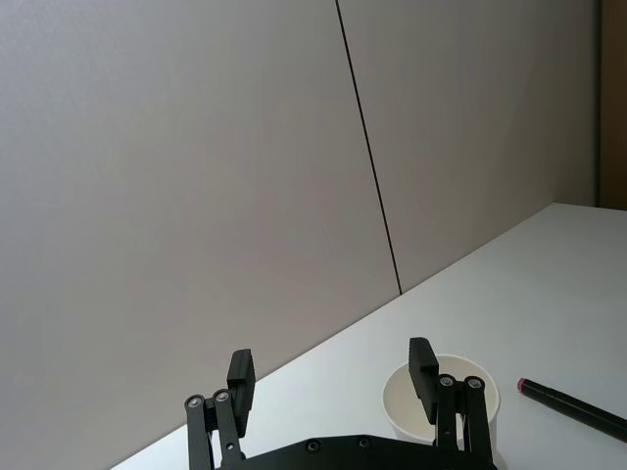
proximity winner point (83,395) vs point (559,66): point (83,395)
line length point (393,103) to point (61,84) (meters): 0.41
point (352,222) camera range (meters): 0.57
point (61,84) distance from viewpoint (meters): 0.37
range to point (15,380) (meters): 0.40
